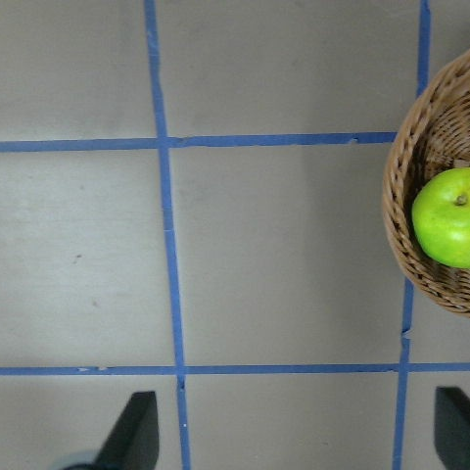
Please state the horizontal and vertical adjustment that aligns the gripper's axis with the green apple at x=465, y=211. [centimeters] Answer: Go 15.0cm to the right and 5.4cm up.
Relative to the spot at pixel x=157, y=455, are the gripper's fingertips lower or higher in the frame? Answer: The gripper's fingertips are higher in the frame.
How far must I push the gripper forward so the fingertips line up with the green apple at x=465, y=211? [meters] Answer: Looks like 0.206m.
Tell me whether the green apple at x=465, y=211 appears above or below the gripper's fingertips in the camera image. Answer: The green apple at x=465, y=211 appears above the gripper's fingertips in the camera image.
